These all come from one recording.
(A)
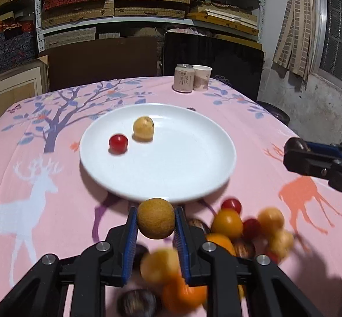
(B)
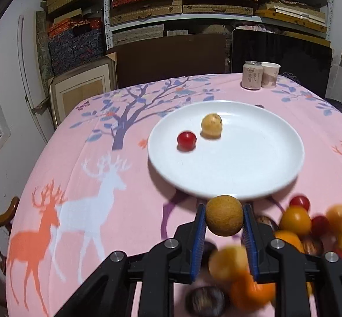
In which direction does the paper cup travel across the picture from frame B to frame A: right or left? left
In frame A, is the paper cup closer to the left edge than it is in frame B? yes
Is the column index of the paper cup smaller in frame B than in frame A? no
